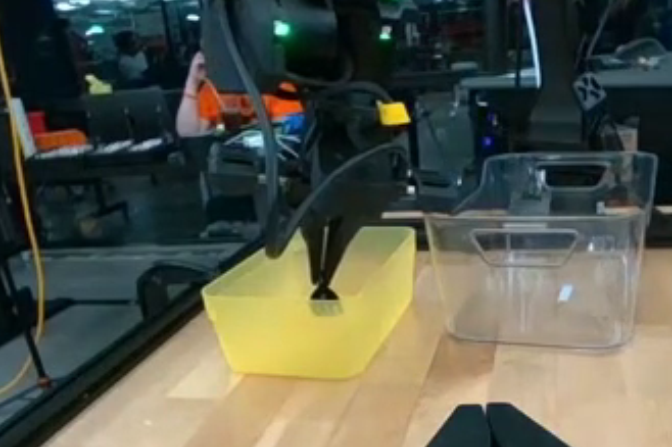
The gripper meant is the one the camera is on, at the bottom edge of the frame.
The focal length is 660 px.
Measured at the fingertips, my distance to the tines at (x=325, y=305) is 37cm.
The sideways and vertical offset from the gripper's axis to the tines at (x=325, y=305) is 8cm to the left and 10cm down.
